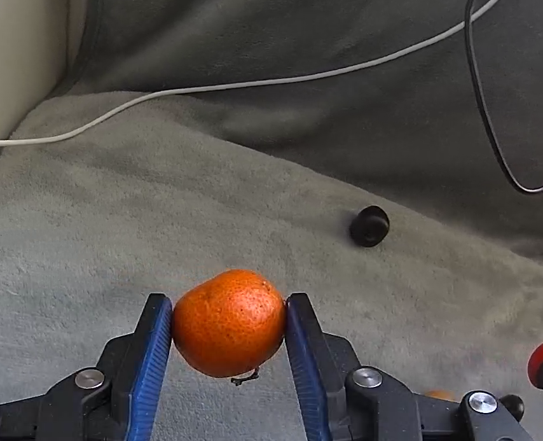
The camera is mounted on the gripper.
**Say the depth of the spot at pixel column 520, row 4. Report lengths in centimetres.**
roughly 16.3 centimetres

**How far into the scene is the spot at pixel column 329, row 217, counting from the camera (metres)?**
roughly 0.235 metres

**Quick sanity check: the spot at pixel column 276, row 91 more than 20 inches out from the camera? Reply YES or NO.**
NO

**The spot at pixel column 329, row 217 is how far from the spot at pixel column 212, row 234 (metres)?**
roughly 0.074 metres

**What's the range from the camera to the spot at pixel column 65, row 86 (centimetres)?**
roughly 22.8 centimetres

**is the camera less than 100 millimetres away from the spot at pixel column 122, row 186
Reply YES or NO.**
NO

